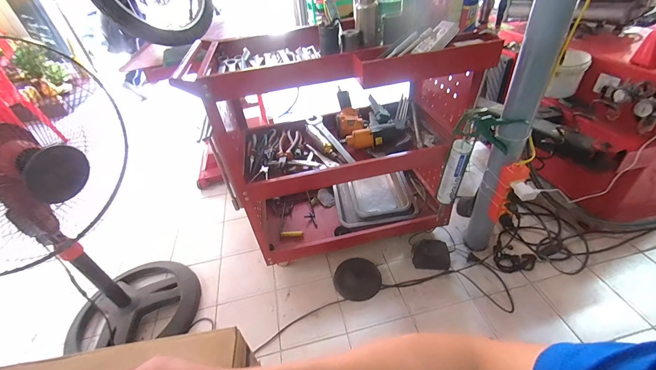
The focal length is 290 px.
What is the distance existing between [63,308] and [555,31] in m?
1.645

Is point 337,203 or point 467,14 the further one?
point 337,203

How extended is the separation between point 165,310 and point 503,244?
45.39 inches

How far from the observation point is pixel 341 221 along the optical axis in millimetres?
1055

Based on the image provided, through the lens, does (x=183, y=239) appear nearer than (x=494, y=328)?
No

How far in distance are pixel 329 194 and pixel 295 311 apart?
0.464 metres

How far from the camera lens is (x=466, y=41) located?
2.022 ft

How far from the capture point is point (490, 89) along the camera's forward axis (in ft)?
4.018

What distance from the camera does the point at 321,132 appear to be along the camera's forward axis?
3.194 feet

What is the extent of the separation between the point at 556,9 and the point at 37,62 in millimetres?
2912

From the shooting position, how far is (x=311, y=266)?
1040 millimetres

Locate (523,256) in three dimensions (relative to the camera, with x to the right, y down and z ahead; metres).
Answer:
(0.630, 0.230, 0.945)

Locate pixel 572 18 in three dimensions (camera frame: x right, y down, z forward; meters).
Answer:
(0.488, -0.332, 0.586)

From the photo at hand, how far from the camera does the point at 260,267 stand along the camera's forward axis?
1.065 meters

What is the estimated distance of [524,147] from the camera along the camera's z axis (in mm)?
782

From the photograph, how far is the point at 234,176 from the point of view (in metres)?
0.768

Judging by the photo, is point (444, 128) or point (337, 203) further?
point (337, 203)

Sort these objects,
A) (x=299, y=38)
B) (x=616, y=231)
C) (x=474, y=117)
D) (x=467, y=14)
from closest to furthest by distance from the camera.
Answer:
(x=467, y=14) → (x=474, y=117) → (x=299, y=38) → (x=616, y=231)

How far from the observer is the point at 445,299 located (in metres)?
0.888

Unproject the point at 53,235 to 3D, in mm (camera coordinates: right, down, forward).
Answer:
(-648, 120, 686)

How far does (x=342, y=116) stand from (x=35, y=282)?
1.211 m

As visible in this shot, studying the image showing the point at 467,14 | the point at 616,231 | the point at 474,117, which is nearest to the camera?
the point at 467,14

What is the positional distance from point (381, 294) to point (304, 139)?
0.570m
